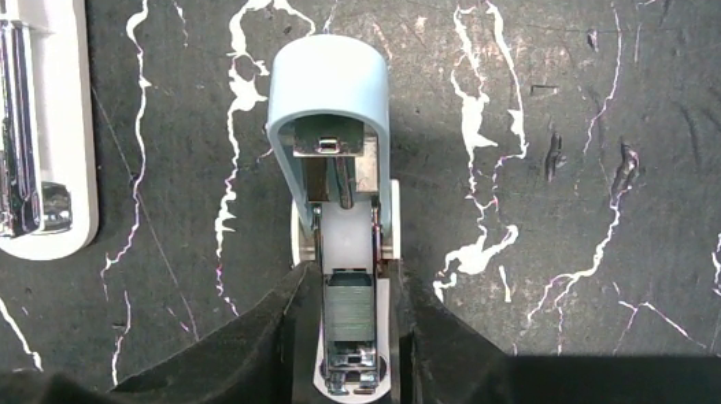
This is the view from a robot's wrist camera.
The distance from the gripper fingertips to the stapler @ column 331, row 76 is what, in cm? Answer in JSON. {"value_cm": 6.2}
